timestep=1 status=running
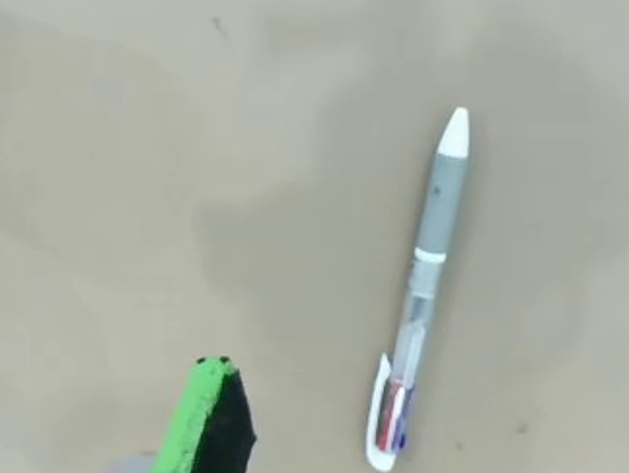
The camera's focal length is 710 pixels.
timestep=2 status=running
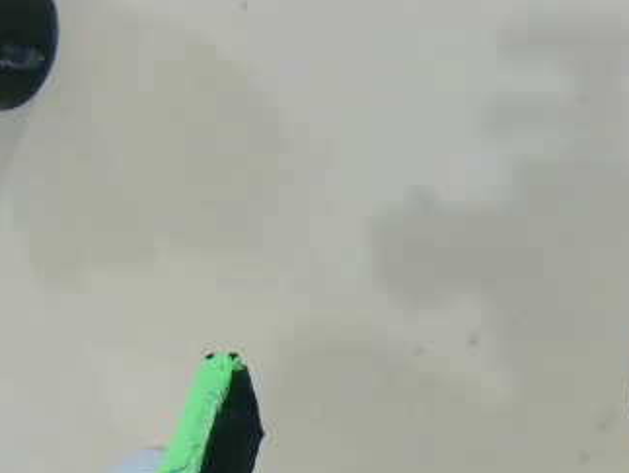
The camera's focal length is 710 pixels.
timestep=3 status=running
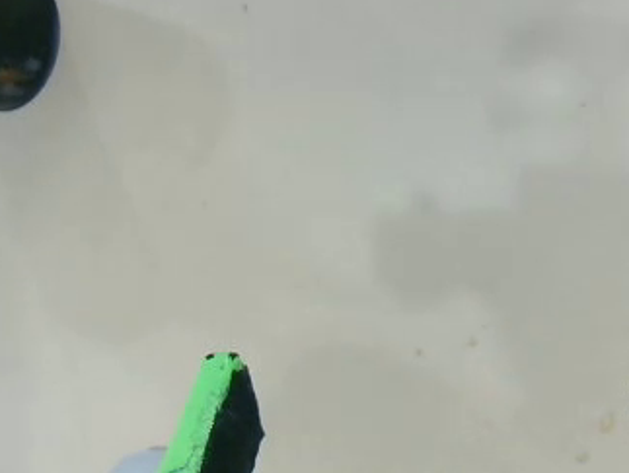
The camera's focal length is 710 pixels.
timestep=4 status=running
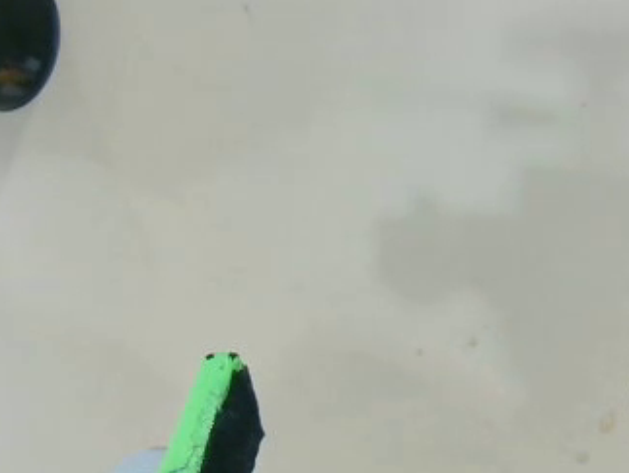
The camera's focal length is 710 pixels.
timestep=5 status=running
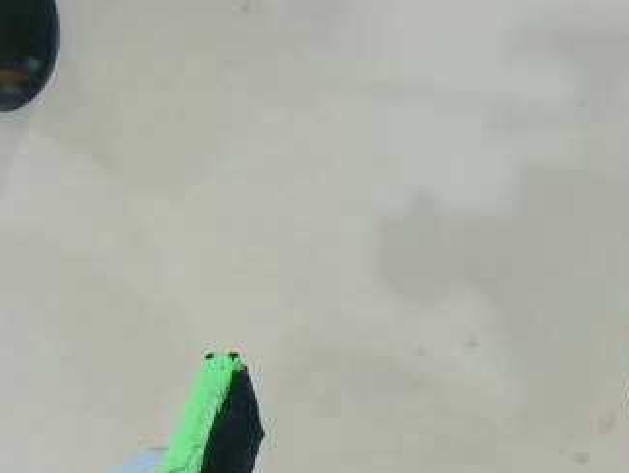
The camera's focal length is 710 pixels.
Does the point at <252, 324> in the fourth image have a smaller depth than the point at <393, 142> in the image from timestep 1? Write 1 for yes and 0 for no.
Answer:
0
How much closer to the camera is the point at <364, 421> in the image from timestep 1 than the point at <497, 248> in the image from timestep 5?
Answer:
44 millimeters.
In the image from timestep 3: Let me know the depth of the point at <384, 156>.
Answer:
326 millimeters.
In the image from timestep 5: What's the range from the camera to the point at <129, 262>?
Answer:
374 millimeters.
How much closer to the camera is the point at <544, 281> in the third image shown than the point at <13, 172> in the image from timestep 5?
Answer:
75 millimeters.
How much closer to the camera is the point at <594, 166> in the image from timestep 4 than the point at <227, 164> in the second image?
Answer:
49 millimeters.
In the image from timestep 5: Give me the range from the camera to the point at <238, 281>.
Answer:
357 millimeters.
